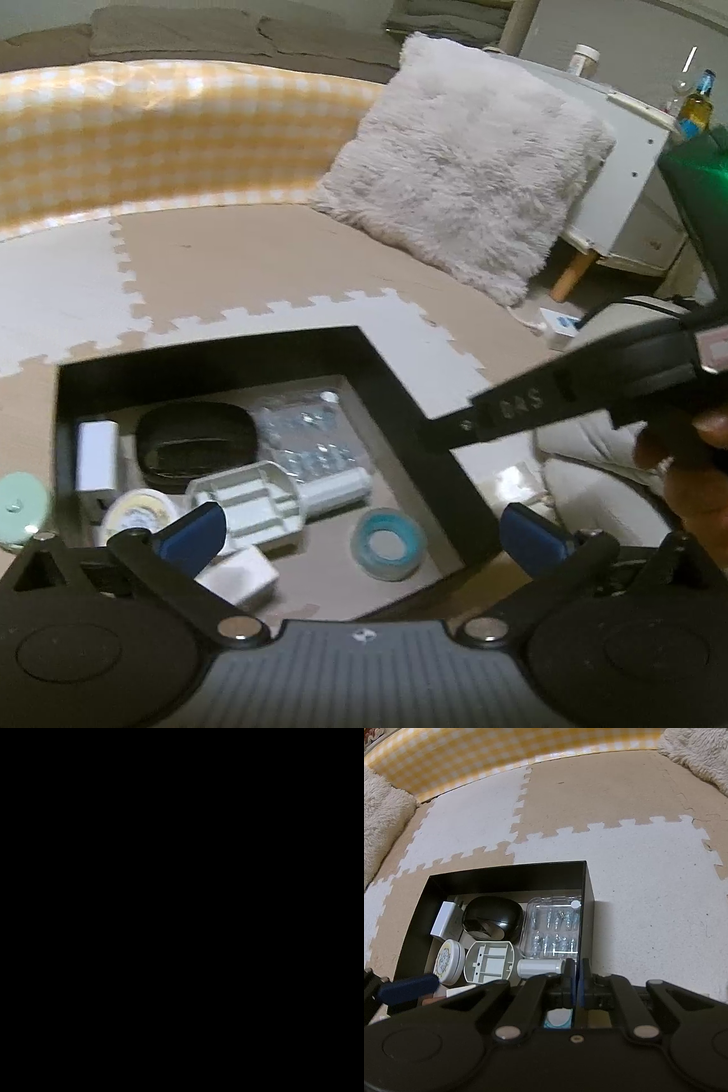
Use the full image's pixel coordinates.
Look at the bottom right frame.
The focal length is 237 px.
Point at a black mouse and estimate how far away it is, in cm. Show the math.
Position in the image: (493, 917)
Edges: (491, 941), (494, 895)
Apparent span = sqrt((494 - 491)^2 + (941 - 895)^2) = 46 px
True span: about 5.1 cm
Distance = focal length * true span / apparent span = 237 * 5.1 / 46 = 26.3 cm
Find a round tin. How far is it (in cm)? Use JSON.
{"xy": [447, 962], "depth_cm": 22.1}
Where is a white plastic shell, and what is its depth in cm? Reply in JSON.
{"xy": [489, 962], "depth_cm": 23.5}
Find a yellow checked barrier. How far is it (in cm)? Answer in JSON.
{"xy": [527, 728], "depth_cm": 40.4}
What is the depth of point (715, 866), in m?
0.270
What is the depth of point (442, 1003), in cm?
6.3
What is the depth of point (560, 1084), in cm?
3.8
